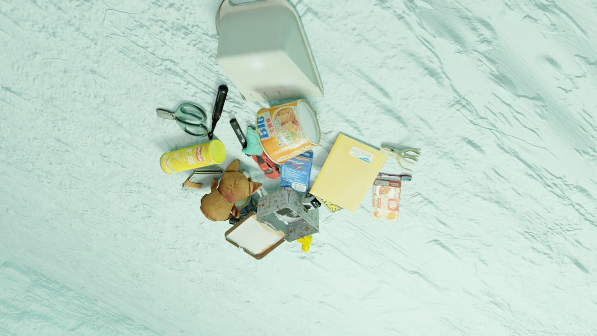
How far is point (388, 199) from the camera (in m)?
1.226
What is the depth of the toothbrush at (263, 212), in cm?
141.2
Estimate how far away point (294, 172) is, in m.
1.233
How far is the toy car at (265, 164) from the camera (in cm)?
125.3
